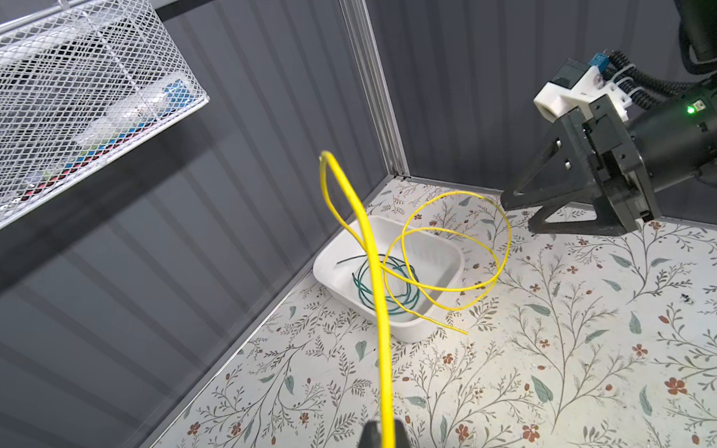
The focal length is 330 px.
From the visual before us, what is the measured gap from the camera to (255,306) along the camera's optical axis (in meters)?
0.66

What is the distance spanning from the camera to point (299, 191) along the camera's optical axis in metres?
0.68

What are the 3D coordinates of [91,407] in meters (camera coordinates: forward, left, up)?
(0.485, 0.376, -0.245)

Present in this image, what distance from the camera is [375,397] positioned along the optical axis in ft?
1.44

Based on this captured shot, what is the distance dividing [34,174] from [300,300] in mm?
396

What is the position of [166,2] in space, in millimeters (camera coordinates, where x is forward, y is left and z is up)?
(451, 234, 253)

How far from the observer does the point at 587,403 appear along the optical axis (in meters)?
0.35

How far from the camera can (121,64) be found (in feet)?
1.19

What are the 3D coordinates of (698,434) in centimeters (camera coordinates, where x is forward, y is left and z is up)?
(29.5, -34.0, -19.7)

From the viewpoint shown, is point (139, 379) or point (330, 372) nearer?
point (330, 372)

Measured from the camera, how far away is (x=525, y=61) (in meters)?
0.54

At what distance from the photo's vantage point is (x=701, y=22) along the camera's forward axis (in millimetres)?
201

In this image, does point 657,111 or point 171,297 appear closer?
point 657,111

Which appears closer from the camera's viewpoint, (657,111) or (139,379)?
(657,111)

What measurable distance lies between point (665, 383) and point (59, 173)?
0.64 metres

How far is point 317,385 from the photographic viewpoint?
484 mm

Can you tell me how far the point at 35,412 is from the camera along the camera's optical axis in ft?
1.45

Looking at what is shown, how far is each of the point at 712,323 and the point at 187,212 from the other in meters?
0.71

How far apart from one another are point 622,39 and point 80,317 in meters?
0.80

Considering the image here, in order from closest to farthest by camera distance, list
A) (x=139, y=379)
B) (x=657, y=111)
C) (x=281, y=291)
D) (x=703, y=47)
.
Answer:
(x=703, y=47) → (x=657, y=111) → (x=139, y=379) → (x=281, y=291)

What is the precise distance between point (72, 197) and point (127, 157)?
0.247 ft

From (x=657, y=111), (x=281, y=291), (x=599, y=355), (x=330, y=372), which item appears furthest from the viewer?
(x=281, y=291)

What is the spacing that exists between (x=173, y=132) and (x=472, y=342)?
0.51 m
